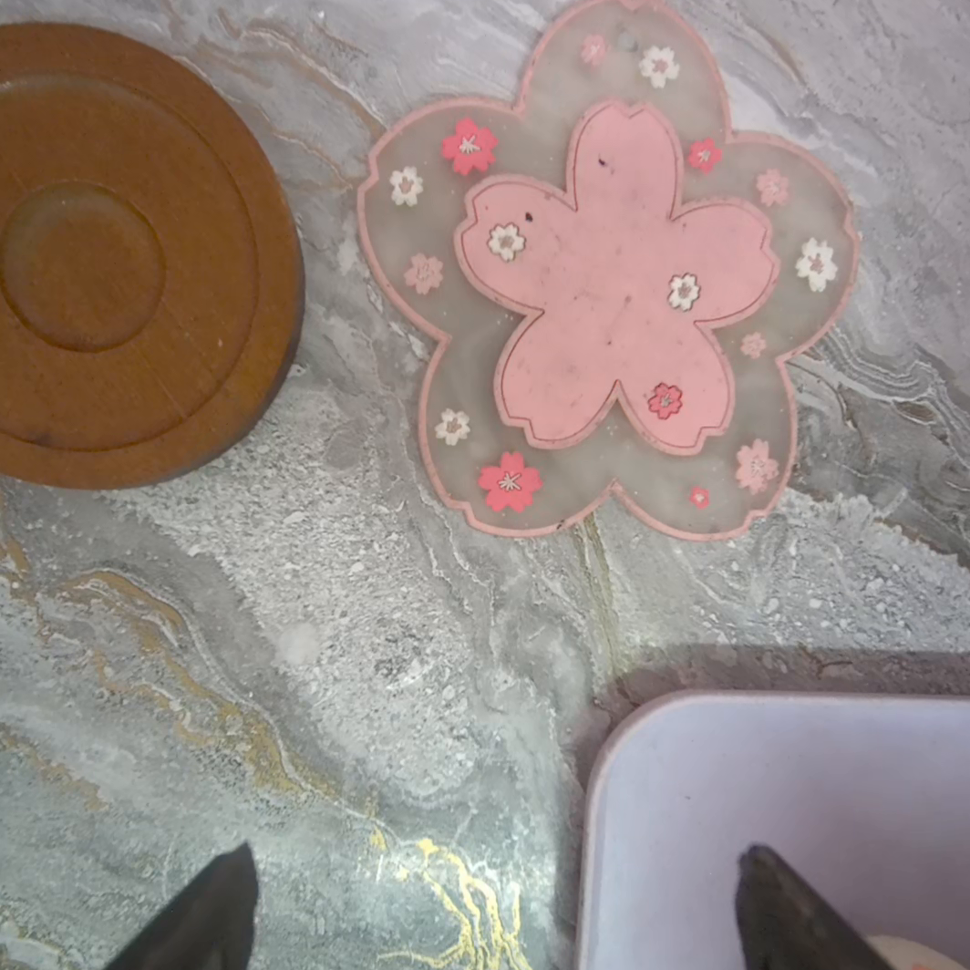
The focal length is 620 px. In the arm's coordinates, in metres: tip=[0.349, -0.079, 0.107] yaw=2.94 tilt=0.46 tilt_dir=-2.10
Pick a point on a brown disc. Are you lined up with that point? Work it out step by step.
Brown disc: at (68, 261)
Spot straight below the gripper: (448, 696)
Offset right in the image: about -0.100 m
Offset up in the image: about 0.114 m
Image right, in the arm's axes = (cos(yaw), sin(yaw)) = (cos(2.94), sin(2.94)) = (-0.980, 0.200)
Image up, in the arm's axes = (-sin(yaw), cos(yaw)) = (-0.200, -0.980)
Move = offset right * image right + offset up * image up = -0.100 * (-0.980, 0.200) + 0.114 * (-0.200, -0.980) = (0.075, -0.132) m
Goal = tip + move = (0.349, -0.079) + (0.075, -0.132) = (0.424, -0.211) m
Length of the move = sqrt(0.075^2 + (-0.132)^2) = 0.152 m
Lined up (within 0.02 m)? 0.152 >= 0.02, so no
